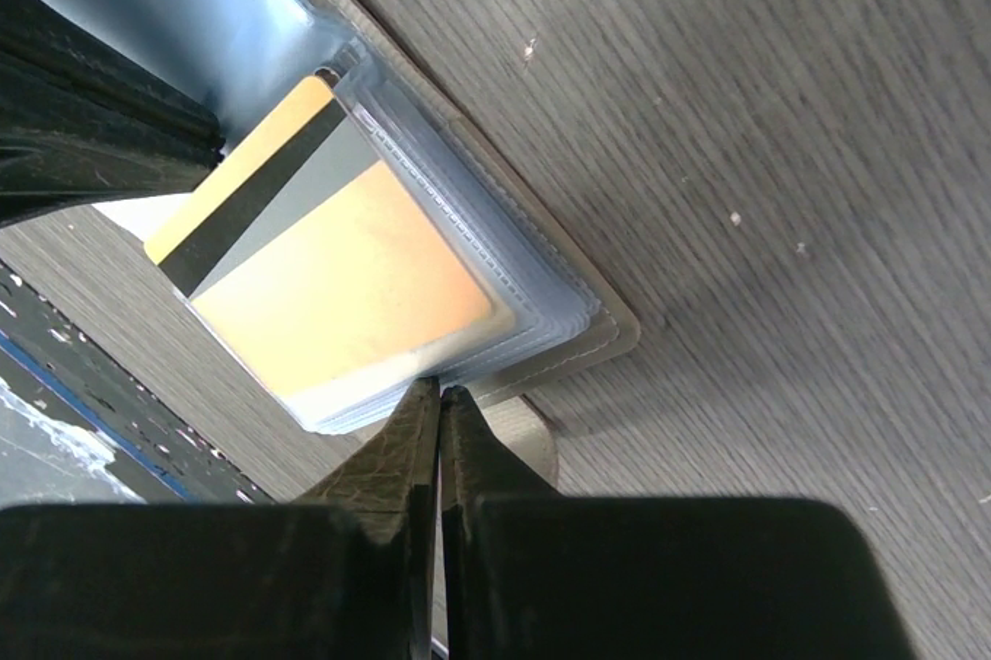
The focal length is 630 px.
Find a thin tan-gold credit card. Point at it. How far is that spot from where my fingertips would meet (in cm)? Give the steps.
Where the fingertips would meet: pixel (438, 394), depth ~ 14.9 cm
Thin tan-gold credit card: pixel (306, 255), depth ~ 13.5 cm
Forward = object depth - fingertip depth = 13.5 - 14.9 = -1.4 cm
Right of the fingertips ~ -2.8 cm
Down from the fingertips ~ -3.1 cm
Total distance = sqrt(forward**2 + right**2 + down**2) = sqrt((-1.4)**2 + (-2.8)**2 + (-3.1)**2) = 4.4 cm
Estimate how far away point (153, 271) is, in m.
0.193
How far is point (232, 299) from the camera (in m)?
0.153
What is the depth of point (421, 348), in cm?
14.0
